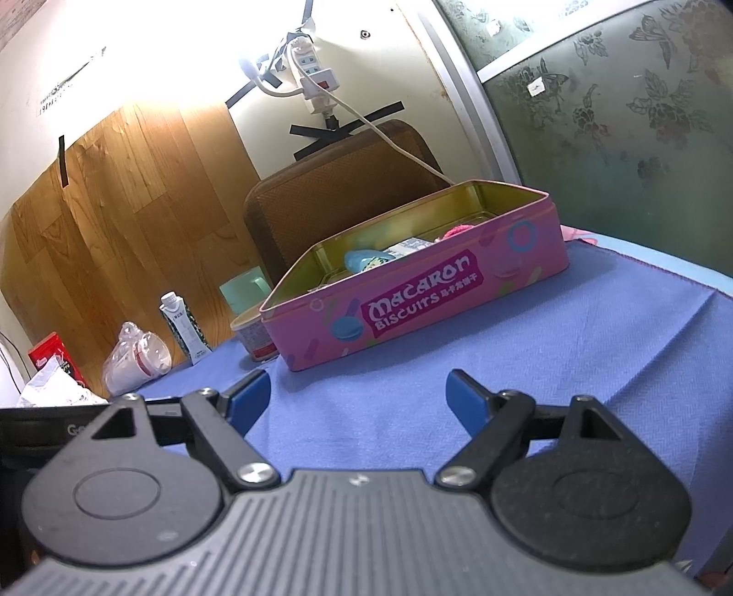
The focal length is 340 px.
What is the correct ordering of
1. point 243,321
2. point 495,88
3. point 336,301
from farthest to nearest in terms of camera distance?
point 495,88 > point 243,321 > point 336,301

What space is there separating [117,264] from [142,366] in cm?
23.1

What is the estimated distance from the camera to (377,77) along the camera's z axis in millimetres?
583

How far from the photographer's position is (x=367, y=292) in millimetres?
289

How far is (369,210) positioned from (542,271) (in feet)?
1.261

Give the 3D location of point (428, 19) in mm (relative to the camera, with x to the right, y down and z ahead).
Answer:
(144, -526, 490)

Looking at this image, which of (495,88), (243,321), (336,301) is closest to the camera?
(336,301)

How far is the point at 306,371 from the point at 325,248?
316 mm

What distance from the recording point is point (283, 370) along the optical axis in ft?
1.115

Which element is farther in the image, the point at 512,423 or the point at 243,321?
the point at 243,321

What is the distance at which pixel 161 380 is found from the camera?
53.0 cm

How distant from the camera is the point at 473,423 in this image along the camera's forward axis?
10.3 centimetres

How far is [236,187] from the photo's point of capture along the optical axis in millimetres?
595

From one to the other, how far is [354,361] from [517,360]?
14.7 cm

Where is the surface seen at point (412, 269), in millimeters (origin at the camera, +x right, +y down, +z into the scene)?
(48, -17, 278)

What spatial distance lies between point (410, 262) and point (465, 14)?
482 mm

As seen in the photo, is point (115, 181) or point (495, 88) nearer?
point (495, 88)

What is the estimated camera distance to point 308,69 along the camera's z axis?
518 millimetres

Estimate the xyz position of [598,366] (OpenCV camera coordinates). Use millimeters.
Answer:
(145, 45, 160)

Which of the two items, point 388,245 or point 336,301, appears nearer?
point 336,301

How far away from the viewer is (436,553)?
0.113 feet

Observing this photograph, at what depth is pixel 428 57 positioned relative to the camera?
578 mm

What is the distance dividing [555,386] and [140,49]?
34.89 inches
